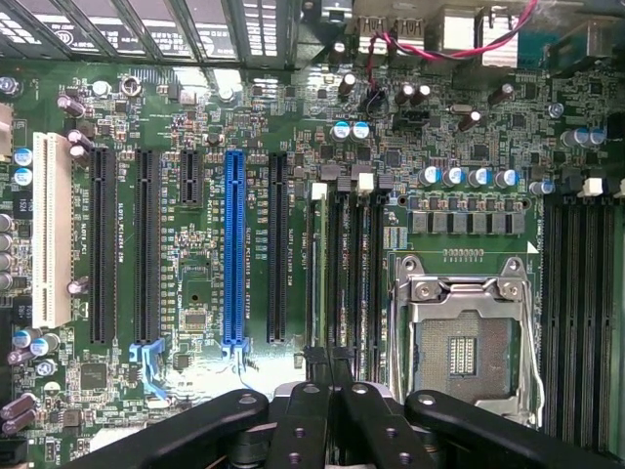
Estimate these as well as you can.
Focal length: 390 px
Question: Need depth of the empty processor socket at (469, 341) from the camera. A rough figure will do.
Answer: Looks like 0.20 metres.

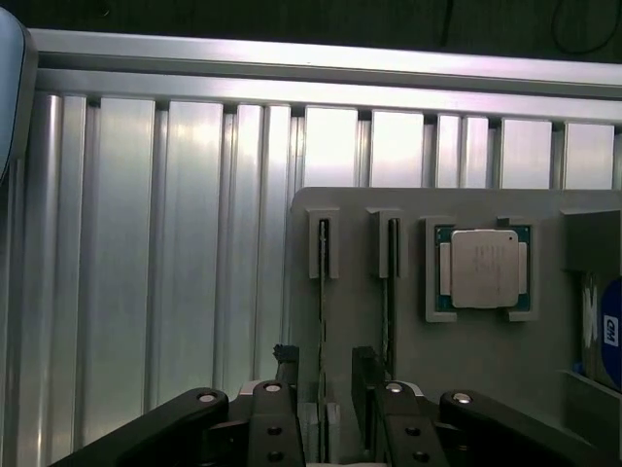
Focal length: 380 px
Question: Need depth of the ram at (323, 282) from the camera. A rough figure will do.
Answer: Looks like 0.20 metres.

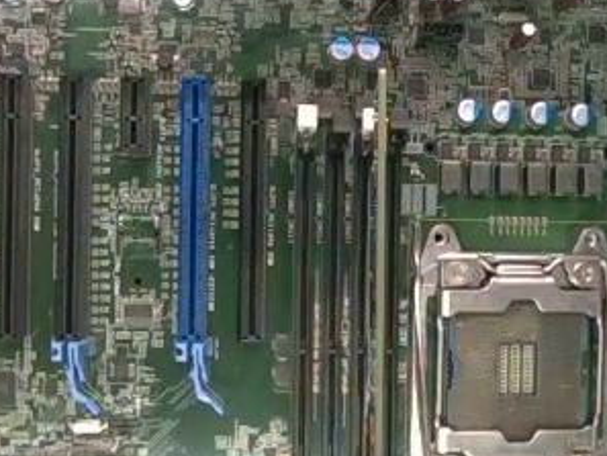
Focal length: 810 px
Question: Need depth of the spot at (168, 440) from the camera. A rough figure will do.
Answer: Looks like 0.28 metres.

